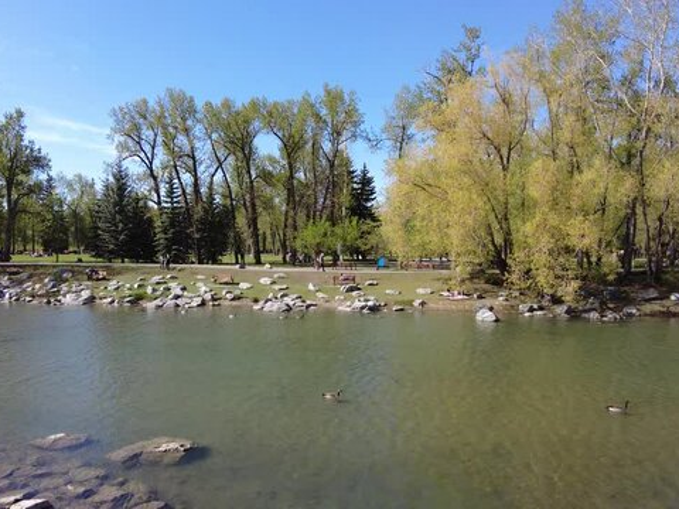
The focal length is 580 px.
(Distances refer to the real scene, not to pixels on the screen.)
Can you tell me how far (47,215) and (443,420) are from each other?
70059mm

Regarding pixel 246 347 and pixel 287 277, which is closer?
pixel 246 347

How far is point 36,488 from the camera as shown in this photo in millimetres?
9708

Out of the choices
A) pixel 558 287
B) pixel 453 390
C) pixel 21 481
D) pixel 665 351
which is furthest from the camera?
pixel 558 287

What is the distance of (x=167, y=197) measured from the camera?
5787 cm

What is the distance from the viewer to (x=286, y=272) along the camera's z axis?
42691 millimetres

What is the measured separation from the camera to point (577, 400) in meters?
15.4

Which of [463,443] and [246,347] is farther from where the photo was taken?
[246,347]

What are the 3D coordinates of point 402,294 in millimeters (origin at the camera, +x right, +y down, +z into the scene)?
(3848, 2476, 35867)

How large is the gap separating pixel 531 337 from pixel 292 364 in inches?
432

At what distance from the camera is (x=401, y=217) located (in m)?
37.2

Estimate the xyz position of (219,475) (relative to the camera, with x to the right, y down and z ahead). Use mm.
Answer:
(-2139, 3955, 10352)

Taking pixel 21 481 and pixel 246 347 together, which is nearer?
pixel 21 481

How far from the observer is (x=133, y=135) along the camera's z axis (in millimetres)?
55360

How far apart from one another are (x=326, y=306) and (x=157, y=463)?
23.5 m

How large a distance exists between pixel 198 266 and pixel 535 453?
38.7 metres

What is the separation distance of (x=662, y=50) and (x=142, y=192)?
163 feet

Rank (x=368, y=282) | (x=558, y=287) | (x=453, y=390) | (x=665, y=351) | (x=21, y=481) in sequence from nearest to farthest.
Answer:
1. (x=21, y=481)
2. (x=453, y=390)
3. (x=665, y=351)
4. (x=558, y=287)
5. (x=368, y=282)

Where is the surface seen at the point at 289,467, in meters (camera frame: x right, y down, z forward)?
(-0.94, 3.96, 10.80)

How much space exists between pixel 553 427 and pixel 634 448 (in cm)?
171

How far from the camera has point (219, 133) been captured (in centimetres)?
5602

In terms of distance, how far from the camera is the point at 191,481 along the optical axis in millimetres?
10067

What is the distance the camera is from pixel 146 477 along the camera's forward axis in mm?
10239
